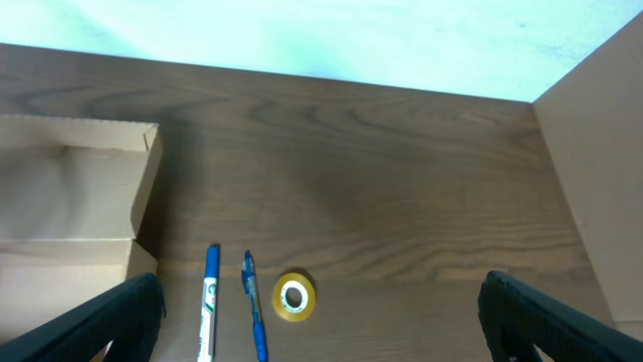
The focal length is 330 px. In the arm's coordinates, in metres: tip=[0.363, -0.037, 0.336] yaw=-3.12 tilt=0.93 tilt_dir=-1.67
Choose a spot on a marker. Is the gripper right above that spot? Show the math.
Marker: at (208, 302)
Spot straight below the gripper: (271, 340)
Gap right in the picture ~ -0.079 m
Gap up in the picture ~ 0.040 m
Picture right, in the arm's axes = (cos(yaw), sin(yaw)) = (cos(-3.12), sin(-3.12)) = (-1.000, -0.022)
Picture up, in the arm's axes = (-sin(yaw), cos(yaw)) = (0.022, -1.000)
Move = gap right * picture right + gap up * picture up = -0.079 * (-1.000, -0.022) + 0.040 * (0.022, -1.000) = (0.080, -0.038) m
Target = tip + move = (0.363, -0.037) + (0.080, -0.038) = (0.443, -0.075) m
Distance to move = sqrt(0.080**2 + (-0.038)**2) = 0.089 m
Lined up (within 0.02 m)? 0.089 >= 0.02, so no
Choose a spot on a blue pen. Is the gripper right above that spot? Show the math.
Blue pen: at (248, 277)
Spot straight below the gripper: (271, 340)
Gap right in the picture ~ -0.035 m
Gap up in the picture ~ 0.073 m
Picture right, in the arm's axes = (cos(yaw), sin(yaw)) = (cos(-3.12), sin(-3.12)) = (-1.000, -0.022)
Picture up, in the arm's axes = (-sin(yaw), cos(yaw)) = (0.022, -1.000)
Move = gap right * picture right + gap up * picture up = -0.035 * (-1.000, -0.022) + 0.073 * (0.022, -1.000) = (0.037, -0.072) m
Target = tip + move = (0.363, -0.037) + (0.037, -0.072) = (0.400, -0.109) m
Distance to move = sqrt(0.037**2 + (-0.072)**2) = 0.081 m
Lined up (within 0.02 m)? 0.081 >= 0.02, so no
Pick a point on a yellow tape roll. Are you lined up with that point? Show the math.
Yellow tape roll: at (293, 313)
Spot straight below the gripper: (271, 340)
Gap right in the picture ~ 0.024 m
Gap up in the picture ~ 0.030 m
Picture right, in the arm's axes = (cos(yaw), sin(yaw)) = (cos(-3.12), sin(-3.12)) = (-1.000, -0.022)
Picture up, in the arm's axes = (-sin(yaw), cos(yaw)) = (0.022, -1.000)
Move = gap right * picture right + gap up * picture up = 0.024 * (-1.000, -0.022) + 0.030 * (0.022, -1.000) = (-0.023, -0.031) m
Target = tip + move = (0.363, -0.037) + (-0.023, -0.031) = (0.340, -0.068) m
Distance to move = sqrt((-0.023)**2 + (-0.031)**2) = 0.039 m
Lined up (within 0.02 m)? 0.039 >= 0.02, so no
